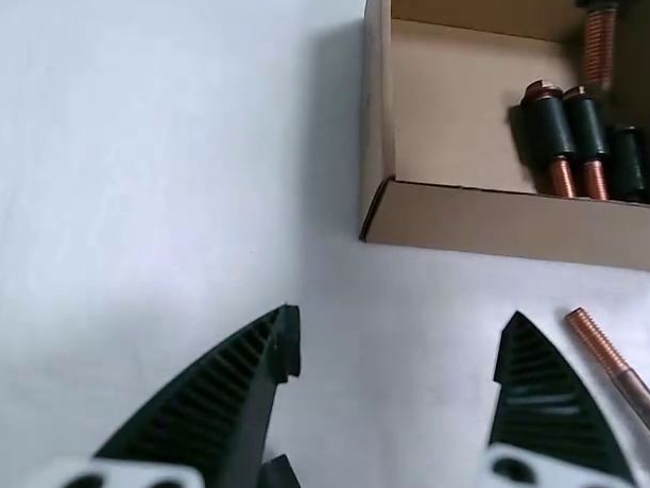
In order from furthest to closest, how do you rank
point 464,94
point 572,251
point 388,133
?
point 464,94 > point 572,251 > point 388,133

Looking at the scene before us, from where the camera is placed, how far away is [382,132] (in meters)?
0.179

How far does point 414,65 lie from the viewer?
0.254 metres

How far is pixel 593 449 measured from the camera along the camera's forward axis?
0.079 meters

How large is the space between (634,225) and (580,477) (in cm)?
15.4

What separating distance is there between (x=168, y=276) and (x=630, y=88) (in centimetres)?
25.4

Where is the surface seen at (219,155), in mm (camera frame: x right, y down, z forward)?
(-47, -39, 214)

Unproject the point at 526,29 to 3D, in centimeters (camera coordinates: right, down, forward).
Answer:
(11.0, -11.7, 26.6)

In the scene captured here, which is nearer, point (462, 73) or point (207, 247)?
point (207, 247)

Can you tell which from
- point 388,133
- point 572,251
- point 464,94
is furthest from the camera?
point 464,94

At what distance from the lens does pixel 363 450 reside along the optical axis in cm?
17.7

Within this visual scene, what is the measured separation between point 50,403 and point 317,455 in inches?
3.72

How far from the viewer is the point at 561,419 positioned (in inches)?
3.41

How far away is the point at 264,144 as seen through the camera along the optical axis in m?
0.220

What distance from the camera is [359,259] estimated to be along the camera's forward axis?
0.206m

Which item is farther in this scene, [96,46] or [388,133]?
[96,46]

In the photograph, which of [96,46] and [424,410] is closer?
[424,410]

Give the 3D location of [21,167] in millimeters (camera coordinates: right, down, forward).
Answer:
(-125, -31, 196)

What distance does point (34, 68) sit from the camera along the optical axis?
21.6cm

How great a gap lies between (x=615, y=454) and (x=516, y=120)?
205 millimetres

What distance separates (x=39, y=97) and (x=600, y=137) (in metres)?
0.261

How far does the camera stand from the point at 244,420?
93 mm

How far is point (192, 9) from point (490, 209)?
0.178 metres
